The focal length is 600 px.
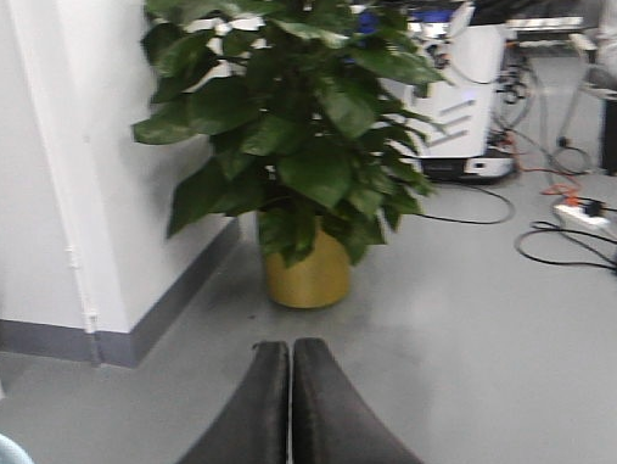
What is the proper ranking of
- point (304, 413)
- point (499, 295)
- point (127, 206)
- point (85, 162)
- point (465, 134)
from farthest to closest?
point (465, 134) → point (499, 295) → point (127, 206) → point (85, 162) → point (304, 413)

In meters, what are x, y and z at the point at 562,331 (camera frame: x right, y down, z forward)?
(0.729, 0.287, 1.772)

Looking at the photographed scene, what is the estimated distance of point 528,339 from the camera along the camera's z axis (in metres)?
1.75

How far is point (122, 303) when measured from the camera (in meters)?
1.50

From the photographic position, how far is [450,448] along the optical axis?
1.36 meters

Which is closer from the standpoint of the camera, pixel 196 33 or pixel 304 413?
pixel 304 413

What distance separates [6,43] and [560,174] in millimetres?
2539

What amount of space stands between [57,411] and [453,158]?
82.68 inches

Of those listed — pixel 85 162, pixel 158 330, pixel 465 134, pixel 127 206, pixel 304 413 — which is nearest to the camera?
pixel 304 413

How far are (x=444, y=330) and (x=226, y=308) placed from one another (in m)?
0.68

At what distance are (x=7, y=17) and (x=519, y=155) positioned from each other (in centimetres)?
260.3

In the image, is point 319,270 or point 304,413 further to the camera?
point 319,270

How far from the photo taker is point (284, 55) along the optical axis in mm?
1587

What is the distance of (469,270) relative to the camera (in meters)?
2.13

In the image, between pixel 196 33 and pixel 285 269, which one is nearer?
pixel 196 33

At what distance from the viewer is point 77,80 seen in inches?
49.99

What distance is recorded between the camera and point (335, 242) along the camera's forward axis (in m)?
1.81

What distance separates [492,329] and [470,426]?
0.44 metres

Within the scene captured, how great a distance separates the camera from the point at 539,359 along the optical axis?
1.65m

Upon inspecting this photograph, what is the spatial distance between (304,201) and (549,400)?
2.577ft

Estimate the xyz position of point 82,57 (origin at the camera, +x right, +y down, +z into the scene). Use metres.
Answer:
(-0.482, -0.371, 1.276)

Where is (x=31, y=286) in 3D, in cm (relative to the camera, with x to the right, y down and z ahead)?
(-72.1, 14.3, 155.0)

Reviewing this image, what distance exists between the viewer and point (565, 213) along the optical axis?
96.62 inches
